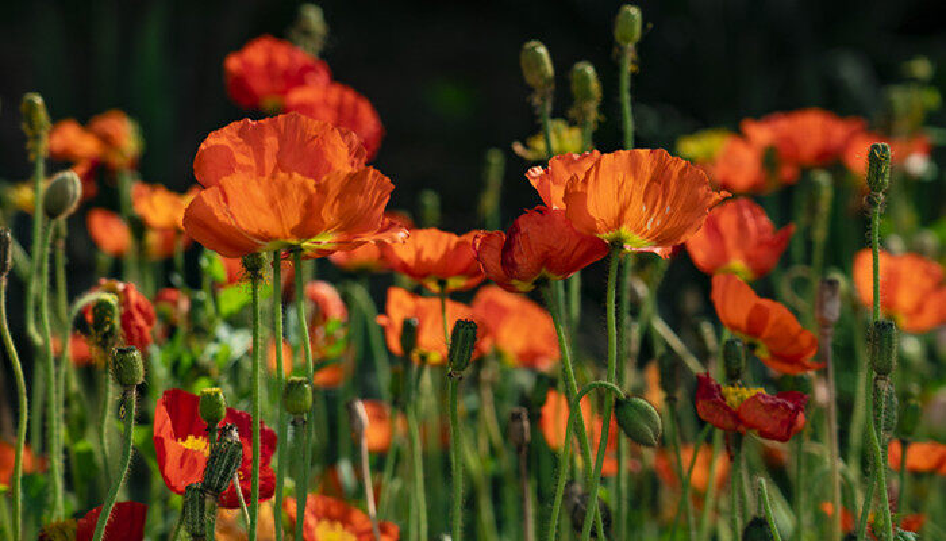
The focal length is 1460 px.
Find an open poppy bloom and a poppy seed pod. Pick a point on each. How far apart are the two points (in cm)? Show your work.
Open poppy bloom: pixel (287, 191), depth ≈ 47.9 cm
Poppy seed pod: pixel (461, 346), depth ≈ 51.4 cm
Offset in the image plane ≈ 7.8 cm
Depth offset = 51.4 - 47.9 = 3.5 cm
Total distance = sqrt(offset in the image plane^2 + depth offset^2) = sqrt(7.8^2 + 3.5^2) = 8.5 cm
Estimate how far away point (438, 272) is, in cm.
60.8
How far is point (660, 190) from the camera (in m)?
0.519
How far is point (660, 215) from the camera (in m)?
0.522
